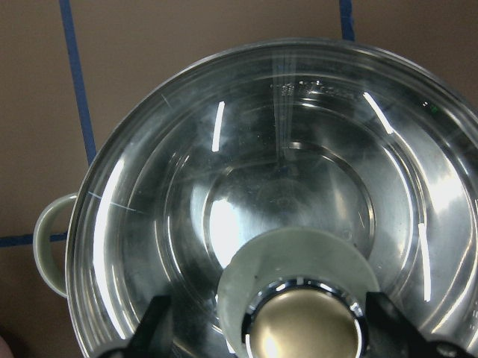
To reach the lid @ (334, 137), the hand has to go right.
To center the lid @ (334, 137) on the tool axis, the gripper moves 57 mm right and 77 mm up.
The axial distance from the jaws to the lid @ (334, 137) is 107 mm.
